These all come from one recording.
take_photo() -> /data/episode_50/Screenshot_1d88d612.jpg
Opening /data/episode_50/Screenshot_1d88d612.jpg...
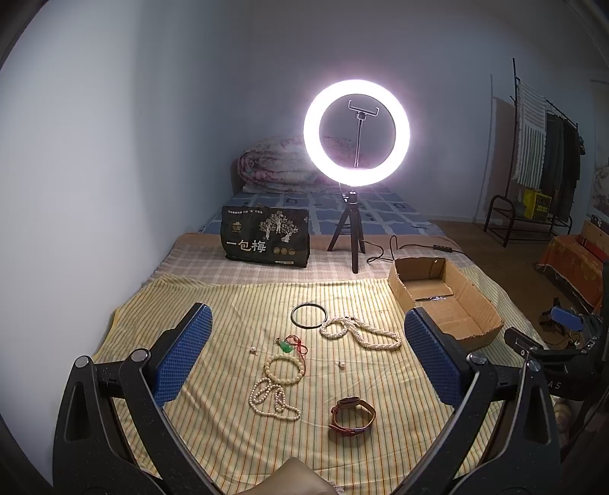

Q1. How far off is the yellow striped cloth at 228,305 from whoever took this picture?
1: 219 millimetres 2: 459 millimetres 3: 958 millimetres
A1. 2: 459 millimetres

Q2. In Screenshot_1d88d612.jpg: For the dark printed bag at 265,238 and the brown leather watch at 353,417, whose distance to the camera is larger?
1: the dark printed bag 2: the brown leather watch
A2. 1: the dark printed bag

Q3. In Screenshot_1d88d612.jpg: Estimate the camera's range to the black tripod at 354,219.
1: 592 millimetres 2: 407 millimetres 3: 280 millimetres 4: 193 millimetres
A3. 1: 592 millimetres

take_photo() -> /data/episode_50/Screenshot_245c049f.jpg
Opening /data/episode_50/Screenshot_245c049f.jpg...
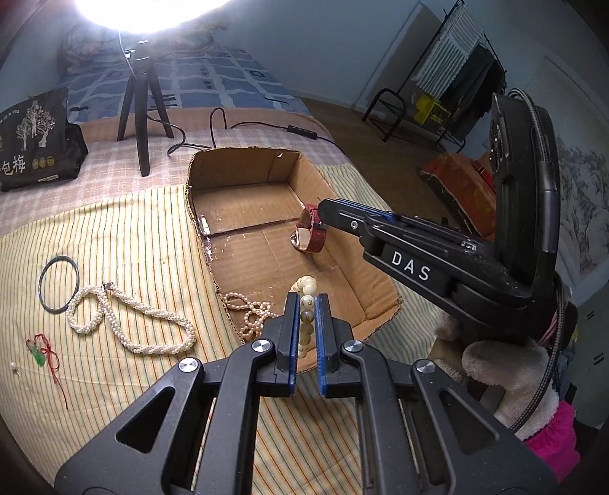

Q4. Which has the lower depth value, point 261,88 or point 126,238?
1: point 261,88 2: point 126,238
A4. 2: point 126,238

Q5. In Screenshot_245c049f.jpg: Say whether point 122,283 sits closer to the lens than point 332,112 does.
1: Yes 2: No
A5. 1: Yes

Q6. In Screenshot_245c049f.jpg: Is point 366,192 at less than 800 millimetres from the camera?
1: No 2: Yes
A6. 2: Yes

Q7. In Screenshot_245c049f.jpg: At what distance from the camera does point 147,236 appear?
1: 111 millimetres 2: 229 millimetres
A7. 2: 229 millimetres

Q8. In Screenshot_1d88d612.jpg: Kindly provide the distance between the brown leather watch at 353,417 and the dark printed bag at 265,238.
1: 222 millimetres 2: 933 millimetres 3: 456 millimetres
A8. 3: 456 millimetres

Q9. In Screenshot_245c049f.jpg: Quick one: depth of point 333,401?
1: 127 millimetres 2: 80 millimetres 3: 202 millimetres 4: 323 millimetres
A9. 3: 202 millimetres

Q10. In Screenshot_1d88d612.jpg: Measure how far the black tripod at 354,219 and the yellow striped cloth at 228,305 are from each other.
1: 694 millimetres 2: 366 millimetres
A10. 2: 366 millimetres

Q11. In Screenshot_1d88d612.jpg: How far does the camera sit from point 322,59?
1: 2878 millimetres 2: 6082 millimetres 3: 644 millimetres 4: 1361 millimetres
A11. 4: 1361 millimetres

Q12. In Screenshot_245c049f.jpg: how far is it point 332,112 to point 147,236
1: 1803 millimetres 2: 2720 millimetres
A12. 1: 1803 millimetres

